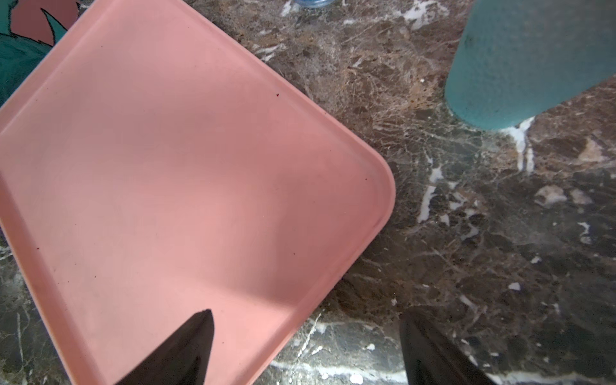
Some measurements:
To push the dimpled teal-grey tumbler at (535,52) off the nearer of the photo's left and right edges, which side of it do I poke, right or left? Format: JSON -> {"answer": "left"}
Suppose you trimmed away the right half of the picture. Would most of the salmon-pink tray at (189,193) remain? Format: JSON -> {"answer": "yes"}
